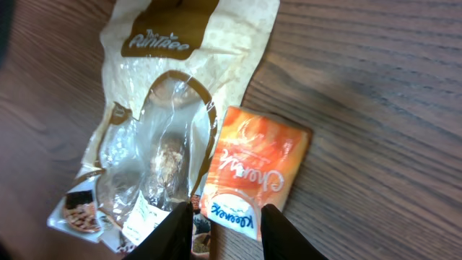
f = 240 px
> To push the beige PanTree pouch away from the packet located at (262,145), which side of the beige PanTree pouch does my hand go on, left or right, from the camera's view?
Right.
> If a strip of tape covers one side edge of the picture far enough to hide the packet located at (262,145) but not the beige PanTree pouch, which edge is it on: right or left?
Right.
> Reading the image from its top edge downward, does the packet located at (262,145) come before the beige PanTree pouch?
No.
